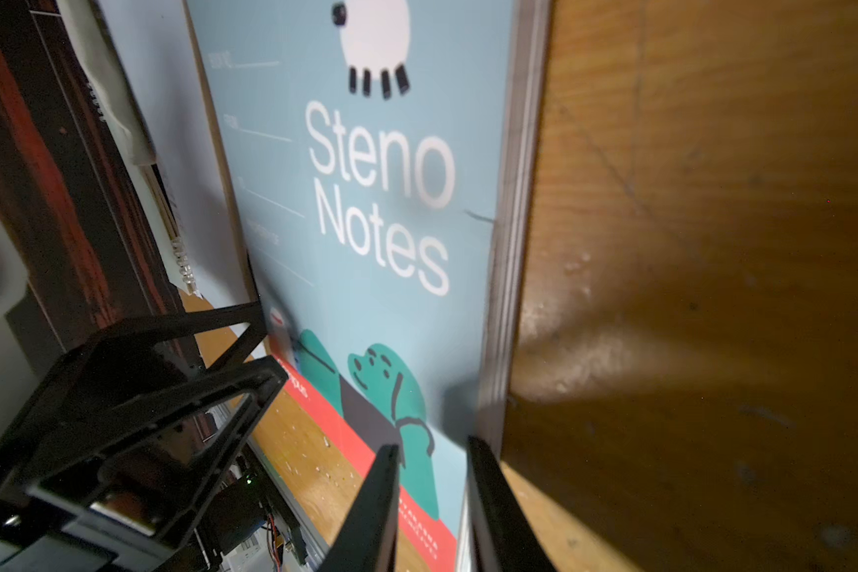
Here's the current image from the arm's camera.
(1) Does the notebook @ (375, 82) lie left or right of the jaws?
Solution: Left
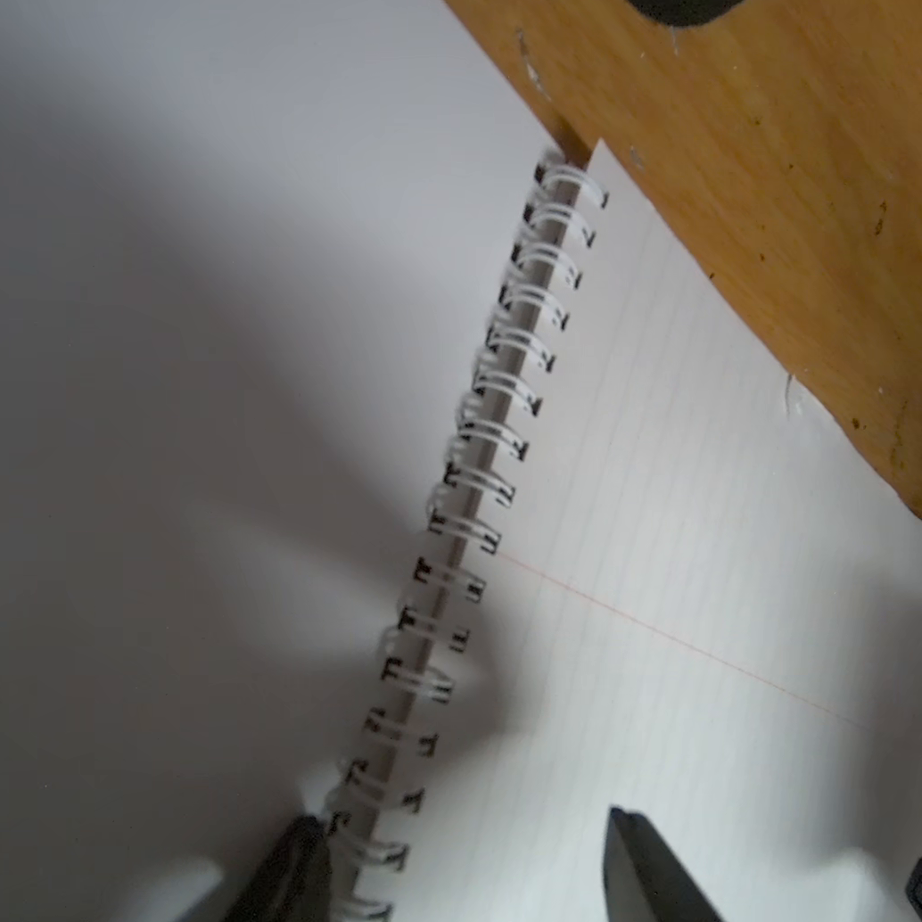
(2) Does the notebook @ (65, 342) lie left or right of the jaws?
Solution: Left
